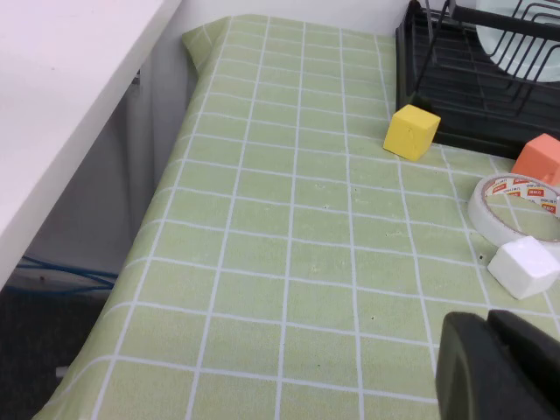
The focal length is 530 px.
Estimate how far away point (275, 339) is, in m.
0.340
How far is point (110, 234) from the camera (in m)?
1.111
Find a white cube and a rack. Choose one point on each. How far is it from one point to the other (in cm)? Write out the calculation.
White cube: pixel (523, 267), depth ≈ 38.2 cm
Rack: pixel (493, 109), depth ≈ 57.2 cm
Difference in the image plane ≈ 16.1 cm
Depth difference = 57.2 - 38.2 = 19.0 cm
Straight-line distance = √(difference in the image plane² + depth difference²) = √(16.1² + 19.0²) = 24.9 cm
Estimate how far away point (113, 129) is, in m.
0.944
